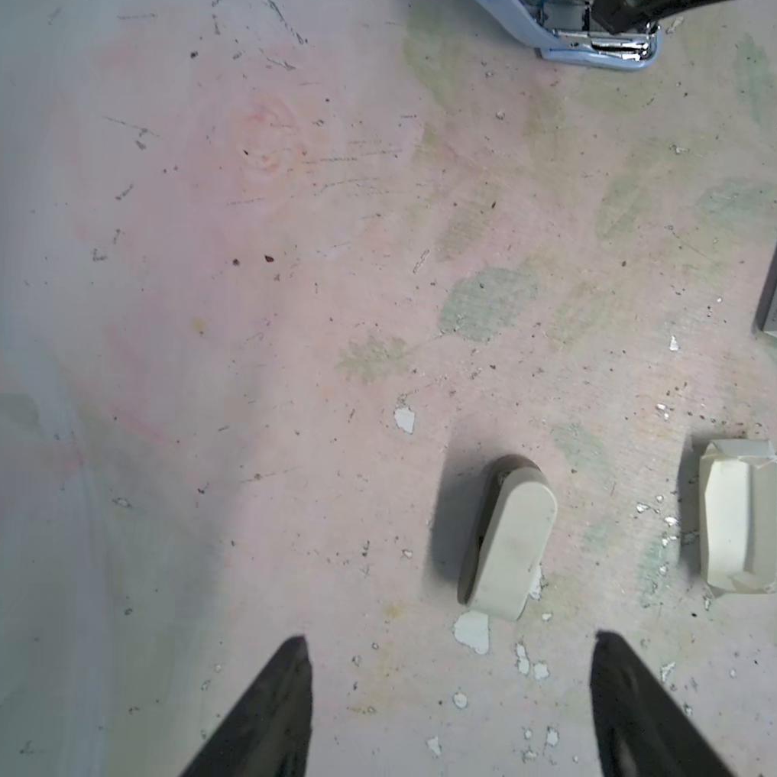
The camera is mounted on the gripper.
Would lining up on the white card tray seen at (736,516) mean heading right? yes
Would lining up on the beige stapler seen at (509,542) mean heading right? yes
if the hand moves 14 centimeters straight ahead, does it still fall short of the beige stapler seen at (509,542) no
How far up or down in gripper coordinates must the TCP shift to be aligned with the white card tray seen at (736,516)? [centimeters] down 8.9
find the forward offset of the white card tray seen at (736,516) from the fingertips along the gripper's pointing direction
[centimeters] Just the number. 13.0
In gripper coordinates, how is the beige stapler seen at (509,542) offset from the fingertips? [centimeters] right 2.7, down 7.1, forward 9.7
